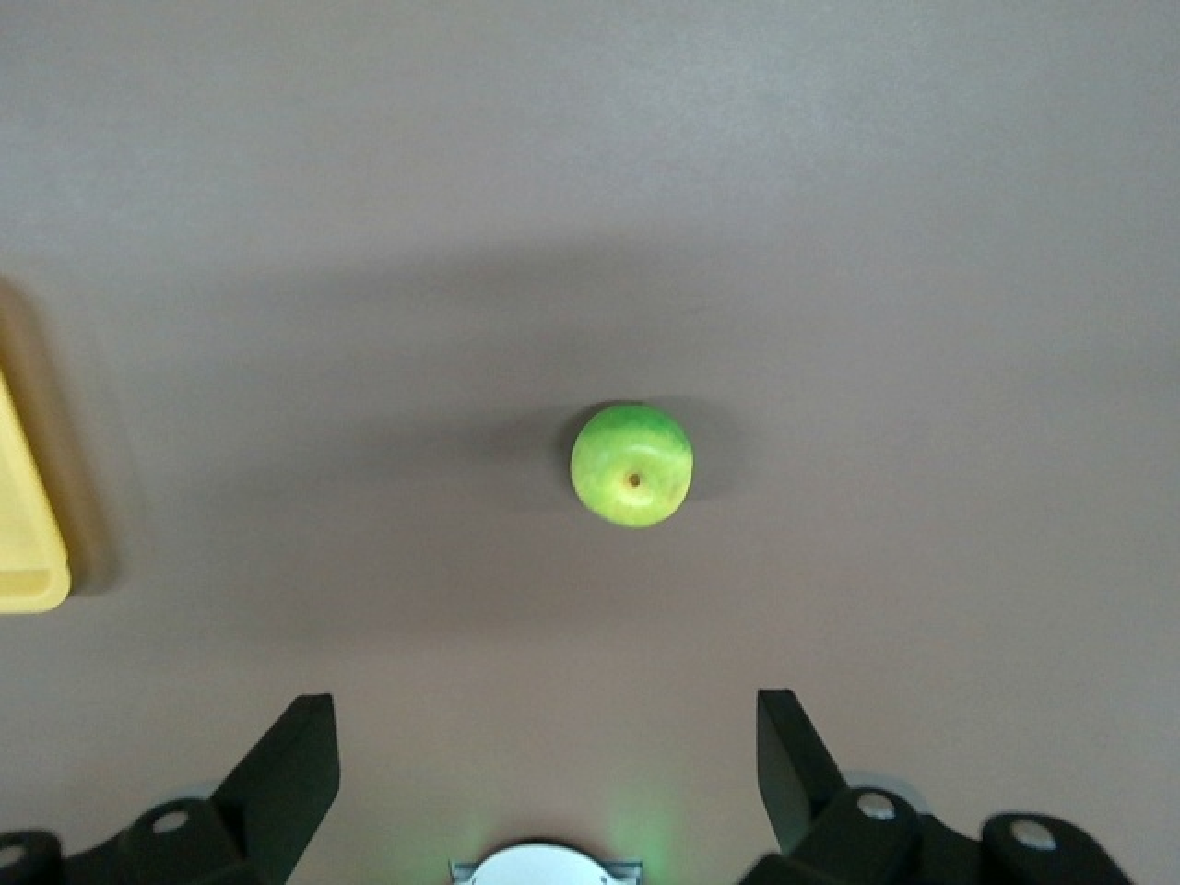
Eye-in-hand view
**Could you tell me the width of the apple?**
8.1 cm

